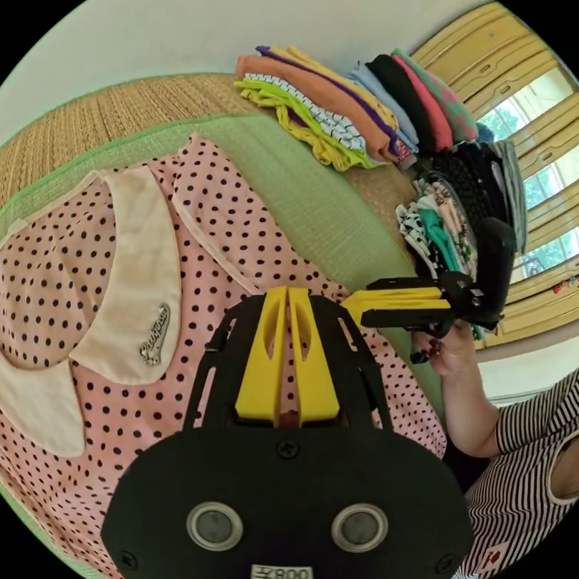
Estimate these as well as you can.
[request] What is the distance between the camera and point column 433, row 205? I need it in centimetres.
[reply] 34.5 centimetres
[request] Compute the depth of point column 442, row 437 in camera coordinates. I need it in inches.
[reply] 9.7 inches
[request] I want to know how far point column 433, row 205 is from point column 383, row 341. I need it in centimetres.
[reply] 32.2 centimetres
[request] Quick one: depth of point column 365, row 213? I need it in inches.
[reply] 14.1 inches
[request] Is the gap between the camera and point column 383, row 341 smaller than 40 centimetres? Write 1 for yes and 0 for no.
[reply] 1
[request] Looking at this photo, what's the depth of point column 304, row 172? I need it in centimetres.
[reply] 30.9 centimetres
